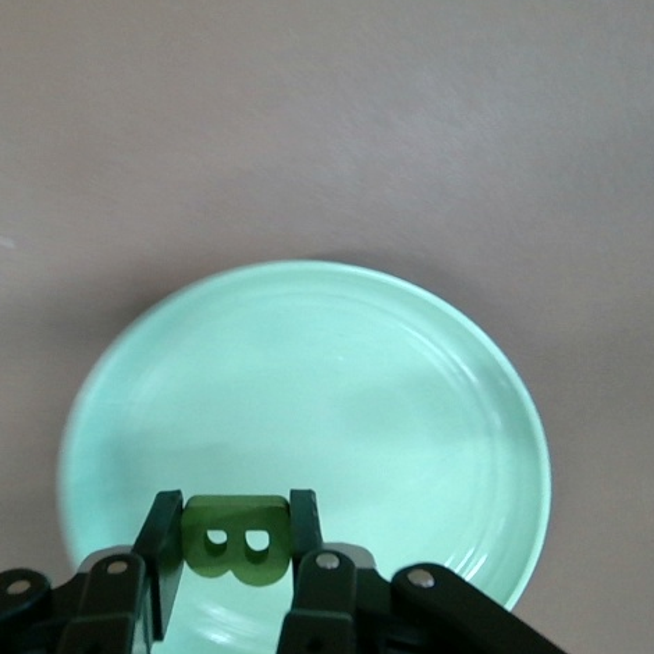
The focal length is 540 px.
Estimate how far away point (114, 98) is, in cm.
22.0
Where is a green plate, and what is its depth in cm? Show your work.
Position in the image: (333, 380)
Edge pixels: (76, 399), (546, 448)
Size in the image = sqrt((546 - 76)^2 + (448 - 399)^2) = 473 px
True size ≈ 18.7 cm
Depth = focal length * true size / size in the image = 540 * 18.7 / 473 = 21.3 cm
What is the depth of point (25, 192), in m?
0.229
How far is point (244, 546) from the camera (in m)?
0.146
